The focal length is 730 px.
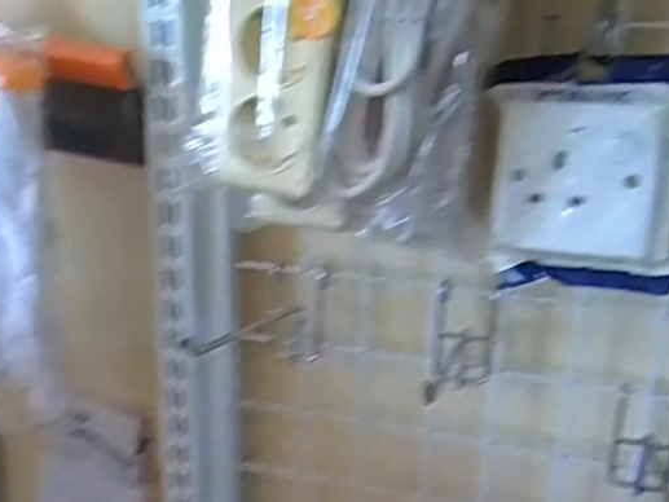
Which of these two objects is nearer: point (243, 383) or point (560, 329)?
point (560, 329)

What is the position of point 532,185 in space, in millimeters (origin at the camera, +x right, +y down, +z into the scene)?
(112, -37, 417)

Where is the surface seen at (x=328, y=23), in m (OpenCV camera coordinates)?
(-0.003, -0.110, 0.352)

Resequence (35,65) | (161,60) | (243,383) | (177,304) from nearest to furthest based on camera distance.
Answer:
(35,65), (161,60), (177,304), (243,383)

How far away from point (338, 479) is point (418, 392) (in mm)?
105

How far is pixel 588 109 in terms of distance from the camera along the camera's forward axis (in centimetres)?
40.7

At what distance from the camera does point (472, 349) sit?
0.514 metres

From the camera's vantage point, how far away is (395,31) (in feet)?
1.179

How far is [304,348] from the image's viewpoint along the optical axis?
0.543 meters

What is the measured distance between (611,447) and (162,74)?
40.2 cm

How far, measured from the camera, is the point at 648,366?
0.507m

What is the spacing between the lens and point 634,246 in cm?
40.7

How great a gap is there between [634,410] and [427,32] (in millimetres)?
299

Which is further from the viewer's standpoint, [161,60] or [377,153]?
[161,60]

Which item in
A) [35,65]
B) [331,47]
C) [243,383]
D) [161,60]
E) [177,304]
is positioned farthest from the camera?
[243,383]

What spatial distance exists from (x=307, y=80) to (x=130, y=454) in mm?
458

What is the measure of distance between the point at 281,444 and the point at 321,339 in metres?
0.108

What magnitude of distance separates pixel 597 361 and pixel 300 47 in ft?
1.024

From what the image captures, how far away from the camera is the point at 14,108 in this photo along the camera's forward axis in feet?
1.442

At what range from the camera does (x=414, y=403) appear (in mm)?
542

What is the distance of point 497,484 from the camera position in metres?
0.547

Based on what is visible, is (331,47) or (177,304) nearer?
(331,47)

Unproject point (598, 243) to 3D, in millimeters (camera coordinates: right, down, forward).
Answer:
(147, -4, 412)
